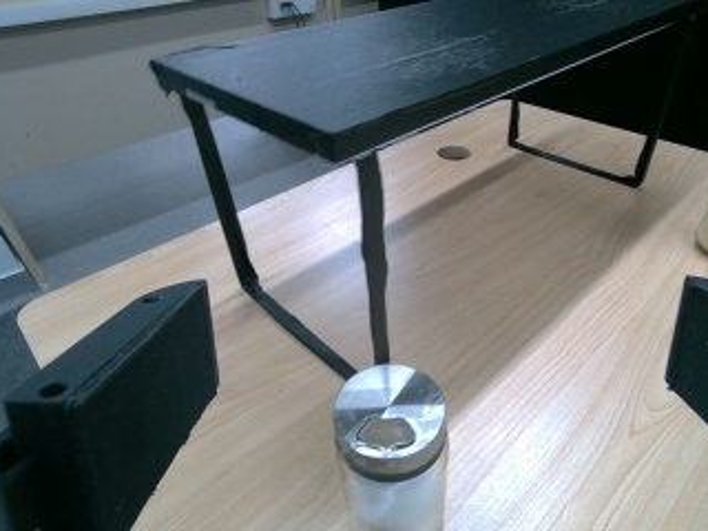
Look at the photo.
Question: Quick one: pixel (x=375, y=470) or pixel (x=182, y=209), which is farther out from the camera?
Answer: Pixel (x=182, y=209)

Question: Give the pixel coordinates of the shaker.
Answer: (x=390, y=450)

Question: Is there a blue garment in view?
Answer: No

